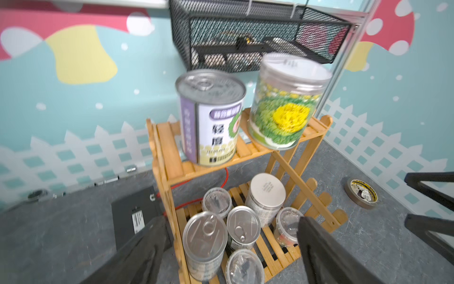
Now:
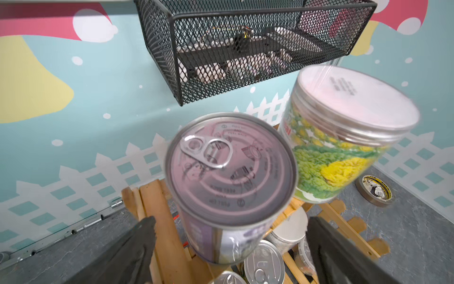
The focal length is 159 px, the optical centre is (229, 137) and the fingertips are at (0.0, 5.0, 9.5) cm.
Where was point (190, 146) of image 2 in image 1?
[189, 80]
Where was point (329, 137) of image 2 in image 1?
[273, 88]
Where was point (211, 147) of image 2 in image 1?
[201, 82]
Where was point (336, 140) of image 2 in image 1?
[277, 90]
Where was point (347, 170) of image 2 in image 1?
[288, 115]
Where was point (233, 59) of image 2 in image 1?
[233, 53]
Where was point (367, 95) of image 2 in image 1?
[302, 68]
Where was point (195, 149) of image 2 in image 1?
[192, 82]
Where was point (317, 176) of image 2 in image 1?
[271, 121]
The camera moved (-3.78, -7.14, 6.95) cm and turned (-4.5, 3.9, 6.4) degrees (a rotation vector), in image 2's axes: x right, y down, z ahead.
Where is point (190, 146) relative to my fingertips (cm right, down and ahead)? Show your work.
Match in image 1: (189, 80)
Lens distortion: small, but non-square pixels can throw off triangulation
Depth by eye: about 9.3 cm
Right of the camera = (x - centre x) * depth / focal length = (190 - 229) * 9.3 / 159 = -2.3 cm
Down from the camera = (y - centre y) * depth / focal length = (146 - 137) * 9.3 / 159 = 0.5 cm
Offset = (right, down, depth) - fingertips = (-2.3, 0.5, 9.3) - (0.0, 5.0, 9.5) = (-2.3, -4.5, -0.2) cm
If I closed now, would that point be between the fingertips? no
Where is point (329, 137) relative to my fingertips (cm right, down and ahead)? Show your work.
Match in image 1: (273, 88)
Lens distortion: small
With the camera's turn undone = (273, 88) rotated by (4.5, -3.9, -6.4) degrees = (256, 71)
Parallax in x = 256 - 329 = -73 px
Pixels from centre = 256 - 229 = 27 px
Depth = (focal length * move right - pixels from centre * move ahead) / parallax = (159 * (-3.78) - 27 * 6.95) / (-73) = (-601.02 - 187.65) / (-73) = -788.67 / (-73) = 10.8 cm
Right of the camera = (x - centre x) * depth / focal length = (329 - 229) * 10.8 / 159 = 6.8 cm
Down from the camera = (y - centre y) * depth / focal length = (137 - 137) * 10.8 / 159 = 0.0 cm
Offset = (right, down, depth) - fingertips = (6.8, 0.0, 10.8) - (0.0, 5.0, 9.5) = (6.8, -5.0, 1.3) cm
If I closed now, would that point be between the fingertips? no
